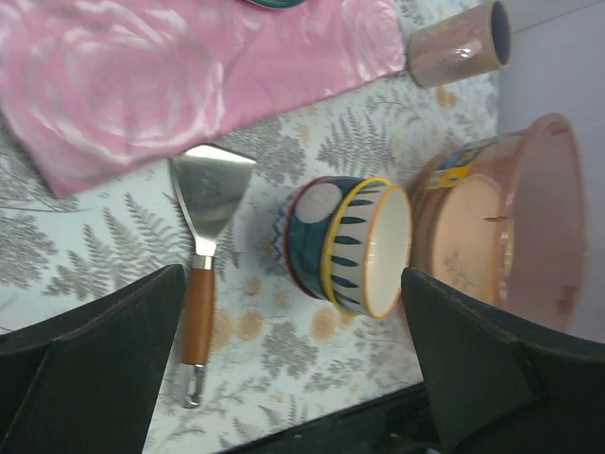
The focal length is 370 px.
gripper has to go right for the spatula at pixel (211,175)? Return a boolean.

False

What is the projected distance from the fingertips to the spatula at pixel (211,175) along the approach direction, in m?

Around 0.163 meters.

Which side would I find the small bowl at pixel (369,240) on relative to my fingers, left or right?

Right.

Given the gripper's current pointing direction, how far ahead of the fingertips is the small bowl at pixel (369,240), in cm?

Around 8.2 centimeters.

